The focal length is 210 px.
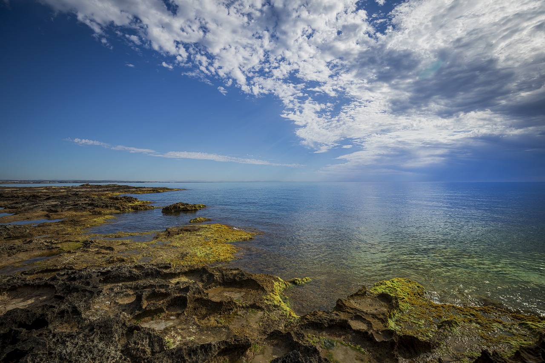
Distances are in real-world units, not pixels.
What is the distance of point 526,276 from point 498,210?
41.9 m

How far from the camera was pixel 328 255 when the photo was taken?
15.7 m

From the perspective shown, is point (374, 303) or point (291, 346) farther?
point (374, 303)

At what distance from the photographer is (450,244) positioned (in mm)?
19297

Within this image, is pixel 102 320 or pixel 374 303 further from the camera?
pixel 374 303

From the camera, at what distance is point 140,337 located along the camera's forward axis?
588 cm

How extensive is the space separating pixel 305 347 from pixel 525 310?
1044 cm

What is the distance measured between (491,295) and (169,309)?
14.7 metres

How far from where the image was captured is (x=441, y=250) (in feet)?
56.7

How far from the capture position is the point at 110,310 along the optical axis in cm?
759

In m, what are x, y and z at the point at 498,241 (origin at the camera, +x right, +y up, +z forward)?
(21.55, -5.76, 20.14)

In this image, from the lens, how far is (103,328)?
593 centimetres

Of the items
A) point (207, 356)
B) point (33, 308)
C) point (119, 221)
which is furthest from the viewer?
point (119, 221)

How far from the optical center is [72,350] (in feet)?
16.9

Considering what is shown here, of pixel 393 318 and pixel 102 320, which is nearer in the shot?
pixel 102 320

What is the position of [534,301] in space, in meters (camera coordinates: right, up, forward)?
(12.24, -5.58, 9.87)

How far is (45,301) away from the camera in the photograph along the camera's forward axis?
810 cm

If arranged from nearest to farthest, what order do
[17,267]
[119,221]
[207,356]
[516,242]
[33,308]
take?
[207,356] < [33,308] < [17,267] < [516,242] < [119,221]

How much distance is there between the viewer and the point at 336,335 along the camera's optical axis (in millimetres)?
6828

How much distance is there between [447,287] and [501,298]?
200cm

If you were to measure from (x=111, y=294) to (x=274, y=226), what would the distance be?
61.1 ft

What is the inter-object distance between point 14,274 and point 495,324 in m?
21.3

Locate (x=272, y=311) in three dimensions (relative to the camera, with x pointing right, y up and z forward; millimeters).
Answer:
(-8, -5031, 8195)
